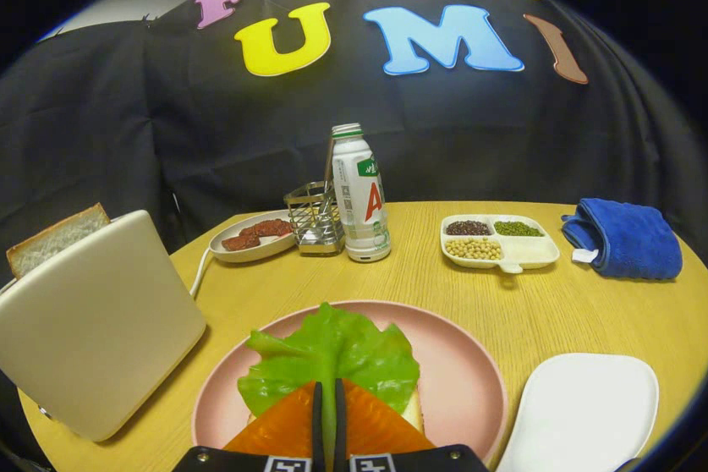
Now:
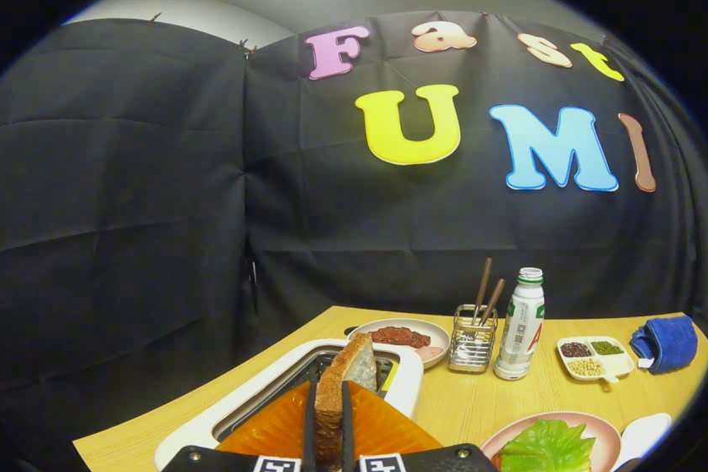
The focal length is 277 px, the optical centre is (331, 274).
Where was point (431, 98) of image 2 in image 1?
[303, 16]
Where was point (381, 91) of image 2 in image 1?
[257, 22]
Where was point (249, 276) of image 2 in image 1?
[172, 207]
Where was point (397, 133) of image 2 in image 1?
[272, 50]
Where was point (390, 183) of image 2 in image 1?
[271, 94]
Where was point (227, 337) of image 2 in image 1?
hidden
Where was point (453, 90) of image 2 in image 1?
[325, 6]
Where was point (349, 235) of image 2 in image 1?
[240, 149]
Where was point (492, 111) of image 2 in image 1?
[367, 15]
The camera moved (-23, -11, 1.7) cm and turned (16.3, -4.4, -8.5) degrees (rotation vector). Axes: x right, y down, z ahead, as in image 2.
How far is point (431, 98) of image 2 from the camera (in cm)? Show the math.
Match in image 1: (303, 16)
Lens distortion: too large to triangulate
Depth by eye ~ 65.7 cm
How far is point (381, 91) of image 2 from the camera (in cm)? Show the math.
Match in image 1: (257, 22)
Lens distortion: too large to triangulate
Depth by eye ~ 72.3 cm
